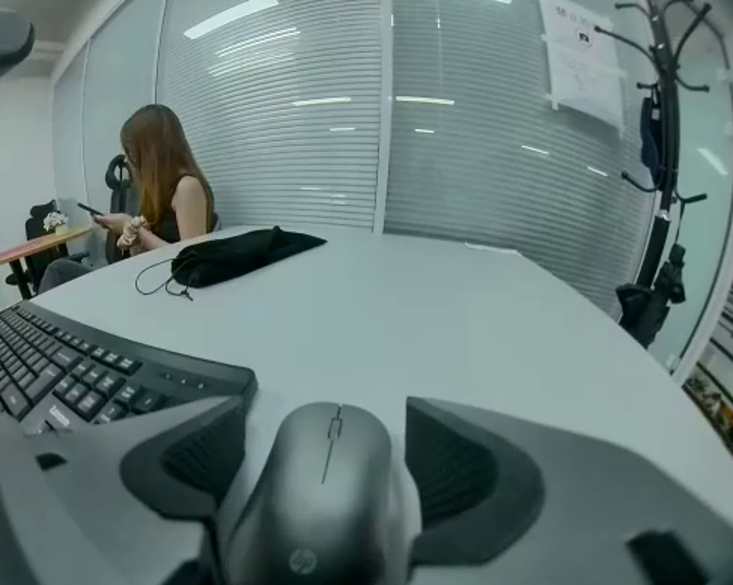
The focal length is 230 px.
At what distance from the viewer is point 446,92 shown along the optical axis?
54.4cm

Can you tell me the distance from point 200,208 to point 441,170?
2.511 feet

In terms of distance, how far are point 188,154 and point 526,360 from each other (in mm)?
968

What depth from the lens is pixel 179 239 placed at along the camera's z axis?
0.567m

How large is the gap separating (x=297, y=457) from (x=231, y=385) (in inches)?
2.50

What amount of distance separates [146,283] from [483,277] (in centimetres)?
59.3

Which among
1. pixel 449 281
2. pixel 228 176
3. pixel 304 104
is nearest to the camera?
pixel 449 281

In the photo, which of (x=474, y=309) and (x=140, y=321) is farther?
(x=474, y=309)

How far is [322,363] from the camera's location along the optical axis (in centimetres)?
17.8

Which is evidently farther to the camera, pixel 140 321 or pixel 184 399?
pixel 140 321

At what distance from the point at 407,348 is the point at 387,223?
602 millimetres

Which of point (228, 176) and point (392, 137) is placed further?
point (228, 176)

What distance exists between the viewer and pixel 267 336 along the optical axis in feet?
0.653

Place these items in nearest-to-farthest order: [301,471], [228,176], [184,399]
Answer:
[301,471]
[184,399]
[228,176]

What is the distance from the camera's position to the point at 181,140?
0.501 meters

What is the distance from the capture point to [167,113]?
435 mm

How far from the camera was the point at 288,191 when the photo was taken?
28.60 inches

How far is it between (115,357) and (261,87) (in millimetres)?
922

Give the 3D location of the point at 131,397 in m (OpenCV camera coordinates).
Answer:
(-0.131, 0.063, 0.081)

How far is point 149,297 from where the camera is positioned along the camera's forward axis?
22.8 cm

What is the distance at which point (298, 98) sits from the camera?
58.6 centimetres

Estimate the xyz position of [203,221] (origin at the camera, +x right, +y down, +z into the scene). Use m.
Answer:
(-0.511, -0.230, 0.589)

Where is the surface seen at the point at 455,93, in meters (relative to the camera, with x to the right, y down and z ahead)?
(0.290, -0.582, 0.542)
